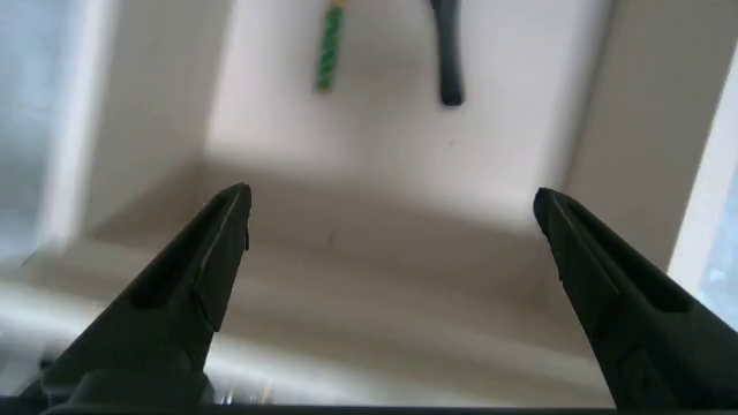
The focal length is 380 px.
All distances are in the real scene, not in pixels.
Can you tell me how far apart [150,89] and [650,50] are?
1.152 ft

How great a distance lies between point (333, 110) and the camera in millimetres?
345

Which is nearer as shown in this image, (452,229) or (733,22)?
(733,22)

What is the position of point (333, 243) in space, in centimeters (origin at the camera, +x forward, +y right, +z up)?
(35.3, -3.0, -3.7)

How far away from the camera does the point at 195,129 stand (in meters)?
0.32

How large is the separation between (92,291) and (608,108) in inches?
15.03

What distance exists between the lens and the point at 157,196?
285 millimetres

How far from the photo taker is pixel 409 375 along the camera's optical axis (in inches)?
8.01

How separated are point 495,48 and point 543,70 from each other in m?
0.05

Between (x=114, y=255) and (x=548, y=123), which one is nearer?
(x=114, y=255)

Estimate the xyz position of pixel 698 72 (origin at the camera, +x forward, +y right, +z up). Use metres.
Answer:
(0.226, 0.202, 0.080)

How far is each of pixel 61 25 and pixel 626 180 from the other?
47.7 centimetres

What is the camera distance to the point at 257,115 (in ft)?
1.13

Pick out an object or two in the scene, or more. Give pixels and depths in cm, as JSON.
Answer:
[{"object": "black spoon", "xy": [447, 57], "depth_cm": 33.7}]

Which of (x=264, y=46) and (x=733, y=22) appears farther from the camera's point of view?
(x=264, y=46)

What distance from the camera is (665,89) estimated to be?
0.25 m

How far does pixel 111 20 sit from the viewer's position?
0.20 meters

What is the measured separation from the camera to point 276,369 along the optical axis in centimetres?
19.6
